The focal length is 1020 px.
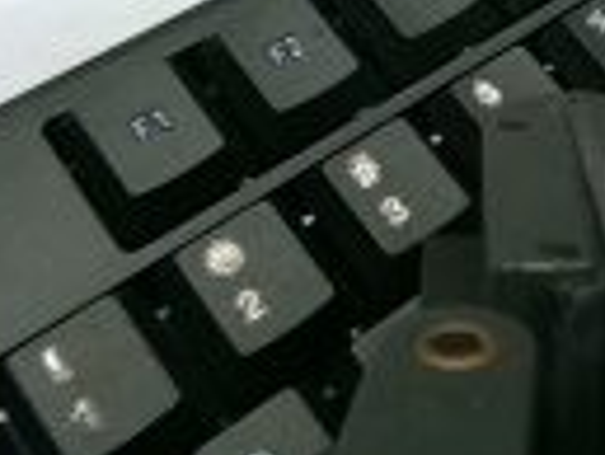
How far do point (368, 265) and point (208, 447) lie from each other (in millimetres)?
26

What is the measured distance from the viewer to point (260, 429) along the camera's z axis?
4.28 inches

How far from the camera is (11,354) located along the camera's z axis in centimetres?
11.2

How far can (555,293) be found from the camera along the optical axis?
7.7 centimetres

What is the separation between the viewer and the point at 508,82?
0.12 m

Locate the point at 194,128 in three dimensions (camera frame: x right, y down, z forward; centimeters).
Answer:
(-1.2, -1.2, 12.1)

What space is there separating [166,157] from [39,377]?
0.088ft

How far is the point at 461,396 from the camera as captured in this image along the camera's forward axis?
0.215 feet

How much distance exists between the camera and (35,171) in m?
0.12

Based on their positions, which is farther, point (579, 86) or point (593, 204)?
point (579, 86)

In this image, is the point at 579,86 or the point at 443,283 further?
the point at 579,86

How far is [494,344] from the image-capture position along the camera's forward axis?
70mm

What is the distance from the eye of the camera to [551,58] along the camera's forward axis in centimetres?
13.0

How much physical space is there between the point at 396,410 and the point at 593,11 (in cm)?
8.2

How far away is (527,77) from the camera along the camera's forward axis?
124 mm

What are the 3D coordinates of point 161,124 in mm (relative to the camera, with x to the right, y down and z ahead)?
(-16, -12, 121)

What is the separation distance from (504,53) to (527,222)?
0.164 feet

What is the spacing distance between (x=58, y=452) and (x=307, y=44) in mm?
53

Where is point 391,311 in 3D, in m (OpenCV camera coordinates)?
(0.011, 0.009, 0.118)
